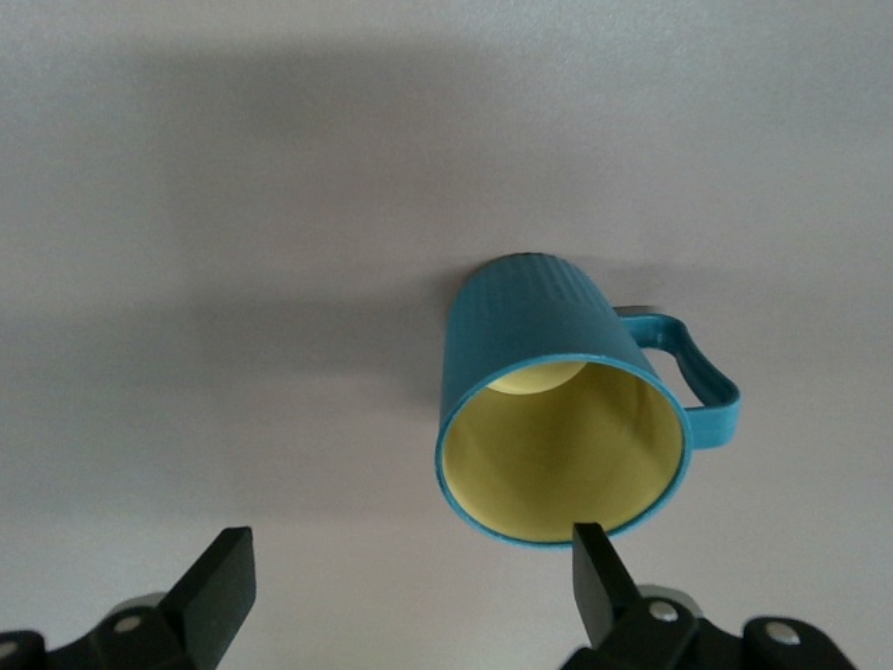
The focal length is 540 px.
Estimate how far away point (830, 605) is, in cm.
35.1
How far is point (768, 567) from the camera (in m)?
0.33
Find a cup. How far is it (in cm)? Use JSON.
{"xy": [563, 433], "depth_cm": 24.2}
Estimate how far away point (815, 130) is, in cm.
21.3
